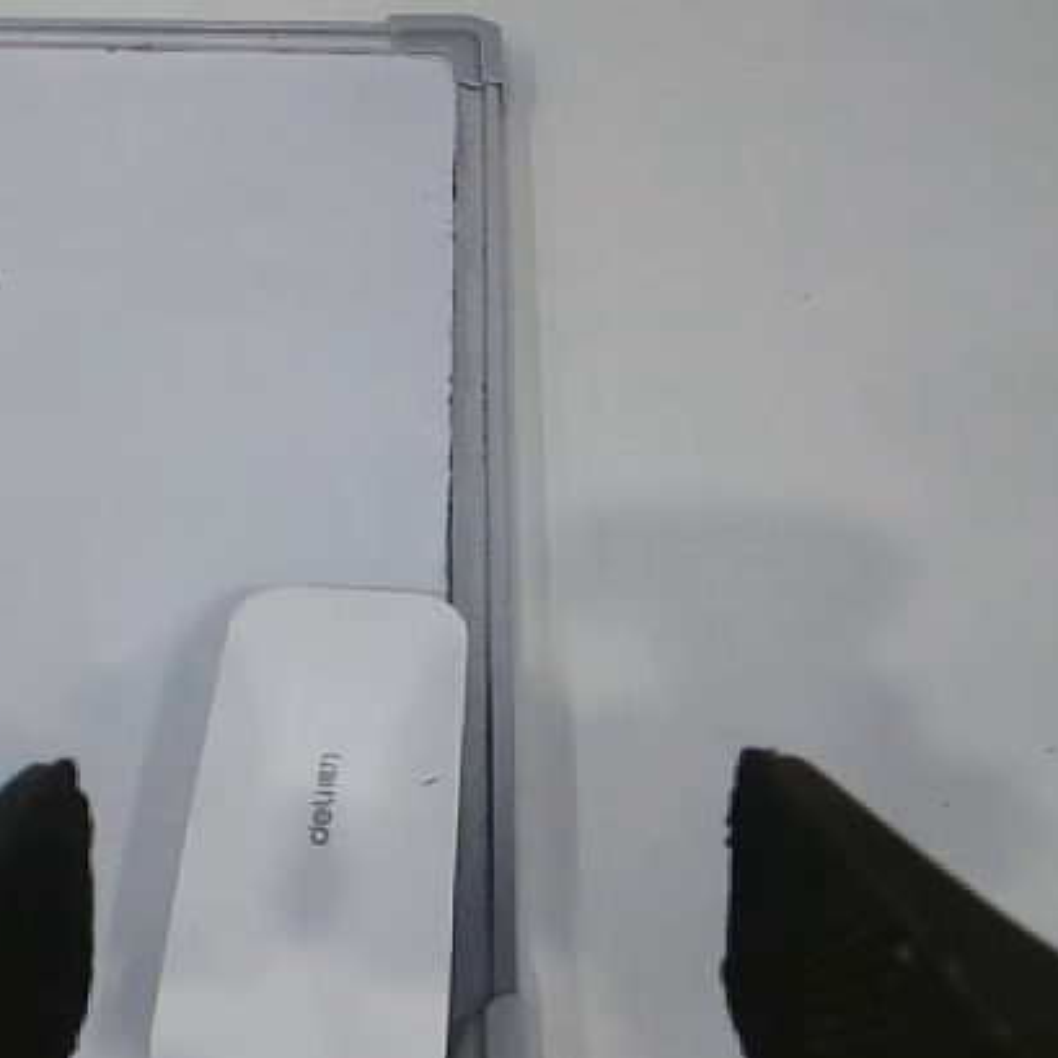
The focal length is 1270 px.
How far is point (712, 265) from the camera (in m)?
0.440
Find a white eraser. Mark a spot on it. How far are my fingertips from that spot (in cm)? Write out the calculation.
Where the fingertips would meet: at (405, 839), depth ≈ 12.1 cm
White eraser: at (322, 857), depth ≈ 27.7 cm
Forward = object depth - fingertip depth = 27.7 - 12.1 = 15.6 cm
Right of the fingertips ≈ -2.0 cm
Down from the fingertips ≈ 3.7 cm
Distance = sqrt(forward^2 + right^2 + down^2) = sqrt(15.6^2 + (-2.0)^2 + 3.7^2) = 16.2 cm
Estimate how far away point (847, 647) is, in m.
0.349
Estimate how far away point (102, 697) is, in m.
0.338
